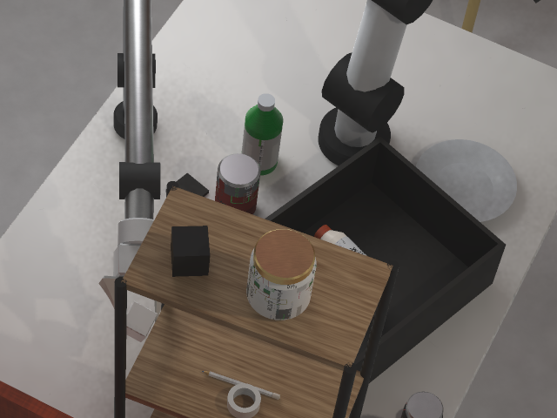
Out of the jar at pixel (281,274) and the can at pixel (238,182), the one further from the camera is the can.
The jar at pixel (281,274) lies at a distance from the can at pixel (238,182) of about 0.79 m.
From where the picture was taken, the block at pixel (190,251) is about 2.04 m away.
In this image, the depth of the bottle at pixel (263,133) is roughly 2.80 m.
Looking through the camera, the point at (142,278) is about 2.06 m away.
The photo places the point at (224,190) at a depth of 2.77 m.
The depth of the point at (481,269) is 2.70 m.
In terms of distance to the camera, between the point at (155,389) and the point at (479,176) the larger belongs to the point at (479,176).
